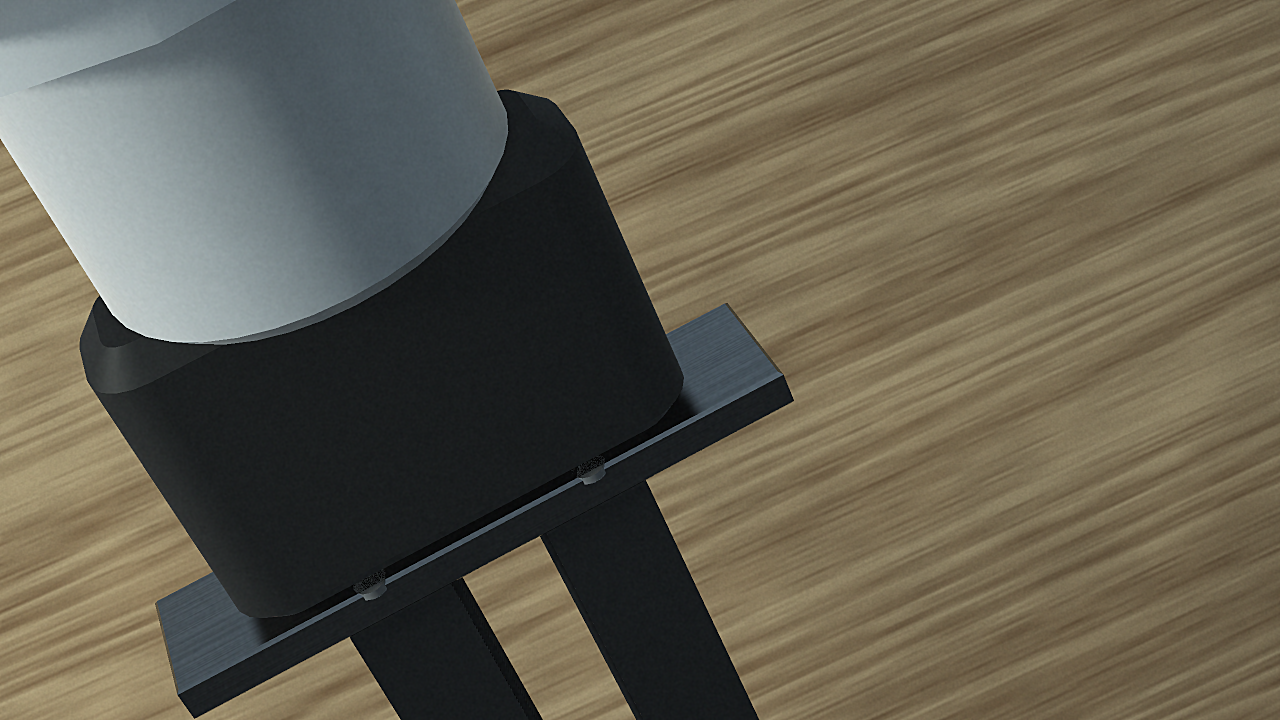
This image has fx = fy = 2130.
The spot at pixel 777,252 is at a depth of 0.676 m.
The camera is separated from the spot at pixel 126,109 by 0.231 m.
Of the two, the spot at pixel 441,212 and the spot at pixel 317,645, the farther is the spot at pixel 317,645.
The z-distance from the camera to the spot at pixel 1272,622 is 0.643 m.
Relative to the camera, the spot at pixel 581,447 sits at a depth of 0.290 m.
